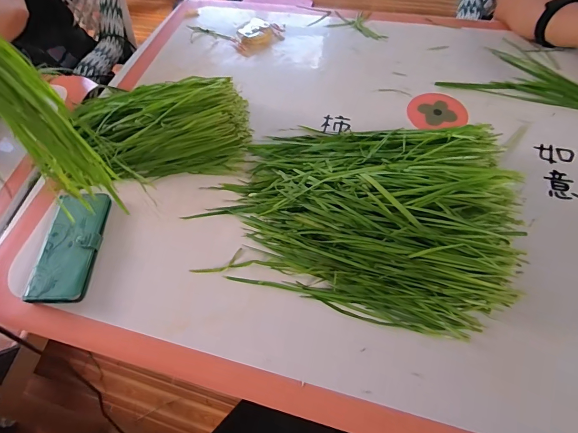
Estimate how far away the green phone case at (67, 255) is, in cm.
46.9
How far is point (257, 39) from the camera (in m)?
0.69
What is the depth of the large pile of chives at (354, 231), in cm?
44.1
